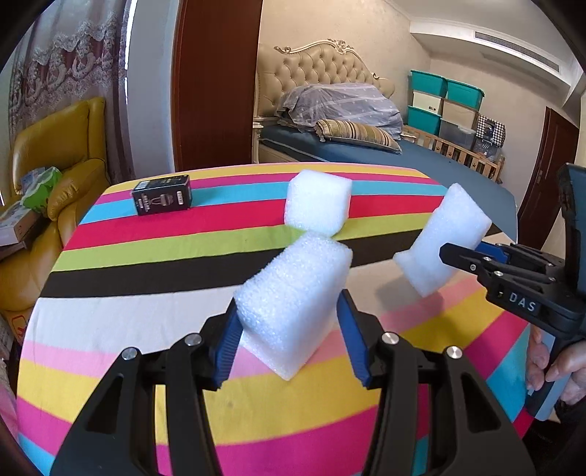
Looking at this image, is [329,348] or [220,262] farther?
[220,262]

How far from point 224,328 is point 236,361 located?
67mm

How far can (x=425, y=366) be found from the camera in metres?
0.064

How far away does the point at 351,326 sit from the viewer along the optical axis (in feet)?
0.310

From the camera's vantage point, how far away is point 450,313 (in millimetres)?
173

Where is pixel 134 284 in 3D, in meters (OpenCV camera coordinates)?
(-0.150, 0.041, 0.171)

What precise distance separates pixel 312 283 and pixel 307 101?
169.3 centimetres

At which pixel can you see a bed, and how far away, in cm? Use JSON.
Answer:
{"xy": [366, 147], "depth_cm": 128.1}

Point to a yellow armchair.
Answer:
(56, 162)

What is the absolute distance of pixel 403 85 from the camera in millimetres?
2404

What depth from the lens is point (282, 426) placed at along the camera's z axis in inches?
3.97

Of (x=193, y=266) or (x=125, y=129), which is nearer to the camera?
(x=193, y=266)

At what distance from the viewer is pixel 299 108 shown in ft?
4.785

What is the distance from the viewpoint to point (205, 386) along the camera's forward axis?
0.064 metres

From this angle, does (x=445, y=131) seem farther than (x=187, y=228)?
Yes

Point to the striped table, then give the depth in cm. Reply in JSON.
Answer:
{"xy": [147, 330], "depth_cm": 13.9}

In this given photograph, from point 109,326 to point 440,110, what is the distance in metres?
3.541

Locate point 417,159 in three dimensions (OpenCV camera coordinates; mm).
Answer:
(837, -558, 1288)

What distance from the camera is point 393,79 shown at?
7.423ft

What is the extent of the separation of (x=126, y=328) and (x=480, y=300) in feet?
1.161

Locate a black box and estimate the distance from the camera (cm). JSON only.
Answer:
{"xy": [162, 195], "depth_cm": 25.8}

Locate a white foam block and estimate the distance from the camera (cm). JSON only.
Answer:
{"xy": [293, 293], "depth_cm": 9.6}
